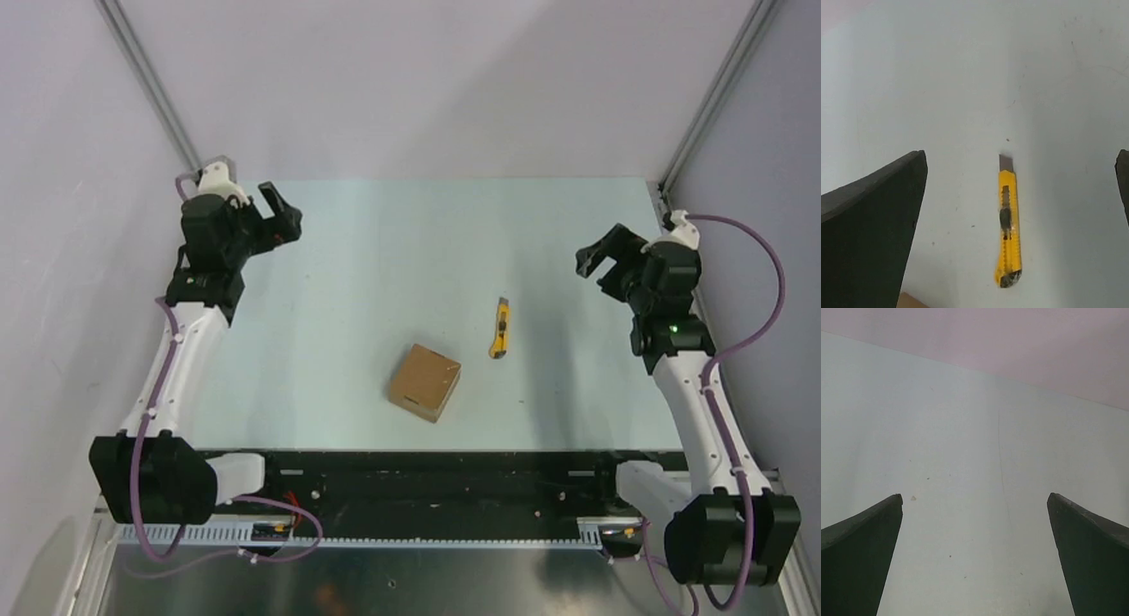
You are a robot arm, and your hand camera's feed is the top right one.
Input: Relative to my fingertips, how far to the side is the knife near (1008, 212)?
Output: left 1.6 cm
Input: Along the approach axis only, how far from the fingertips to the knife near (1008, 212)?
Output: ~7.9 cm
